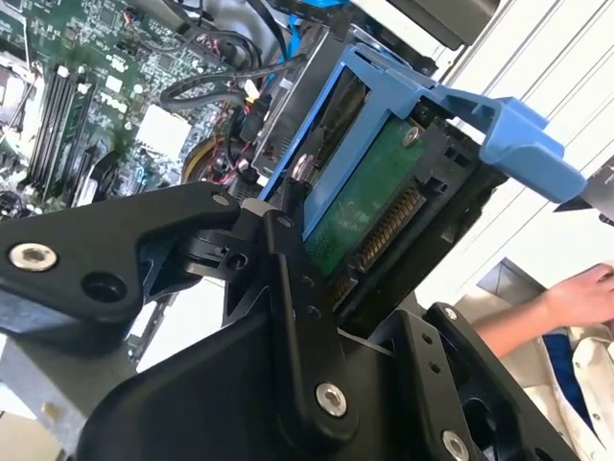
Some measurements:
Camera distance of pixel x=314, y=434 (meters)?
0.060 m.
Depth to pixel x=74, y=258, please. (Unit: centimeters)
6.7 cm.
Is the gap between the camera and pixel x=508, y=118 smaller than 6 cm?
No.
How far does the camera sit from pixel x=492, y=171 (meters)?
0.085 m.
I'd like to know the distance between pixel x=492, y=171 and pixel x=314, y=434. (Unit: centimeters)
6.6 cm.
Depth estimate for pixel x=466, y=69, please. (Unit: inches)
14.9 in.
